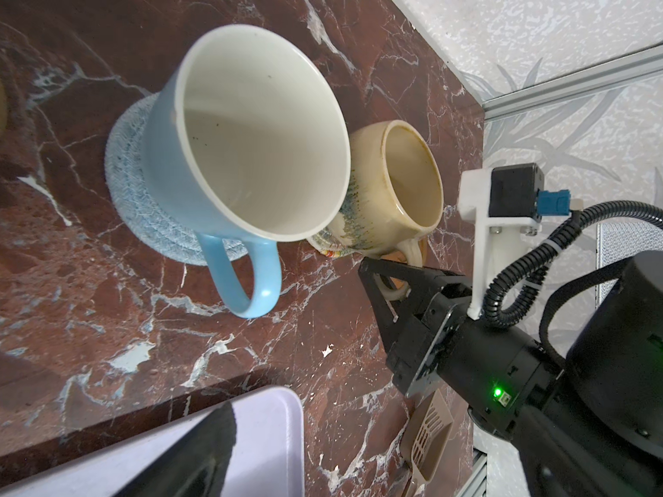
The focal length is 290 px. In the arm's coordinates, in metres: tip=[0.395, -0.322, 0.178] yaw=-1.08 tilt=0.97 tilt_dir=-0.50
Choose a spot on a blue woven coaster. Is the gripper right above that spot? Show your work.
Blue woven coaster: at (132, 192)
Spot straight below the gripper: (184, 339)
Gap right in the image ≈ -0.029 m
Gap up in the image ≈ 0.088 m
Image right, in the arm's axes = (cos(yaw), sin(yaw)) = (cos(-1.08), sin(-1.08)) = (0.471, -0.882)
Image up, in the arm's axes = (-sin(yaw), cos(yaw)) = (0.882, 0.471)
Move = gap right × image right + gap up × image up = -0.029 × (0.471, -0.882) + 0.088 × (0.882, 0.471) = (0.064, 0.067) m
Target = tip + move = (0.395, -0.322) + (0.064, 0.067) = (0.459, -0.255) m
Length of the move = √(0.064² + 0.067²) = 0.093 m
Lined up (within 0.02 m)? 0.093 ≥ 0.02, so no
